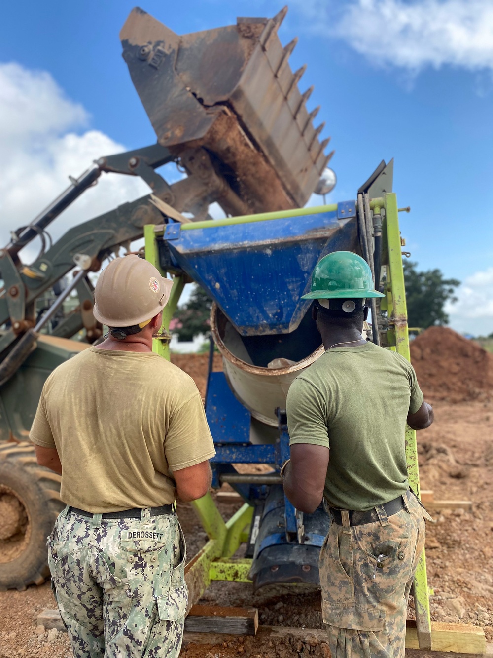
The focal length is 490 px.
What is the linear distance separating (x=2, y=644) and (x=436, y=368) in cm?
1620

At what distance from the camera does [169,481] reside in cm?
178

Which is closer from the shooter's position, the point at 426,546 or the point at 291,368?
the point at 291,368

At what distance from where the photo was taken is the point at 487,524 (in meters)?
4.71

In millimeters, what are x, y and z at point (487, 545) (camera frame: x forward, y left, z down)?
(4285, -2111, 1892)

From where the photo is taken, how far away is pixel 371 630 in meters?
1.73

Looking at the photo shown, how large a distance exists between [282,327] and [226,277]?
0.44 meters

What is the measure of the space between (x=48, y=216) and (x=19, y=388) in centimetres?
179

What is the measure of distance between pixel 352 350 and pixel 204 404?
5.64 feet

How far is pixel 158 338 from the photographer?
3.03 m

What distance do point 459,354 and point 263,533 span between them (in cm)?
1613

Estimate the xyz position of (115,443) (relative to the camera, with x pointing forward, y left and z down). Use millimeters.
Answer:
(1669, 448, 390)

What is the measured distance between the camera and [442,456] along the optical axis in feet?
23.7

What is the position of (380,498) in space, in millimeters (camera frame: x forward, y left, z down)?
(1740, -478, 602)

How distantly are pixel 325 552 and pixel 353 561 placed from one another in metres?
0.15

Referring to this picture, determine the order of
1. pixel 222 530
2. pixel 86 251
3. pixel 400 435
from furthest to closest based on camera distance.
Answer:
1. pixel 86 251
2. pixel 222 530
3. pixel 400 435

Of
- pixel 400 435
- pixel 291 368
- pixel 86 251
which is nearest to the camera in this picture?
pixel 400 435

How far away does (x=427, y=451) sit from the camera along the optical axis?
784cm

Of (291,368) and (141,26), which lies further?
(141,26)

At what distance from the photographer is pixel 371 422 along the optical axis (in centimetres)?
170

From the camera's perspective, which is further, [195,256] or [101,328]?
[101,328]

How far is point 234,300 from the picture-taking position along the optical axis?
9.23 ft

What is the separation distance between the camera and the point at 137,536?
1656 millimetres
